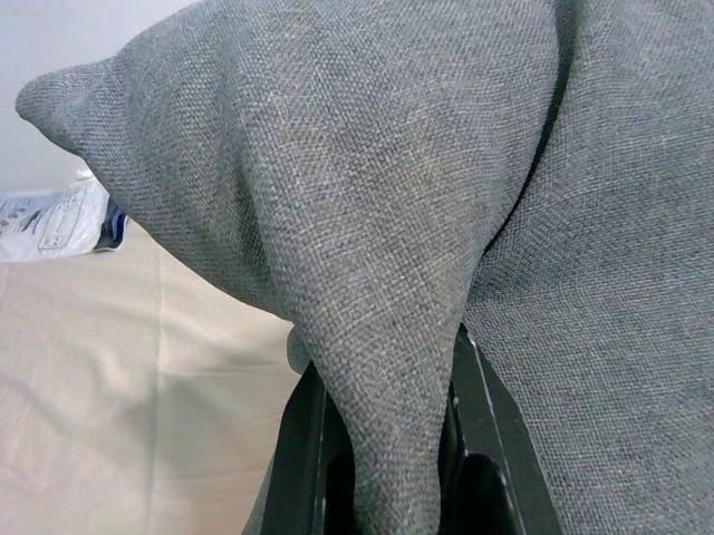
Weighing the point at (181,81) against the point at (29,323) for camera distance, the nearer is the point at (181,81).
Weighing the point at (397,249) against the point at (676,214) for camera distance, the nearer is the point at (397,249).
Weighing the point at (269,244) against the point at (534,28) for camera distance, the nearer is the point at (269,244).
The vector from the point at (553,187) to the point at (397,249) has a length of 5.0 cm.
Between the point at (29,323) and the point at (181,81), the distance is 60.5 cm.
Relative to the camera, the point at (553,187) sits at a depth of 9.9 cm.
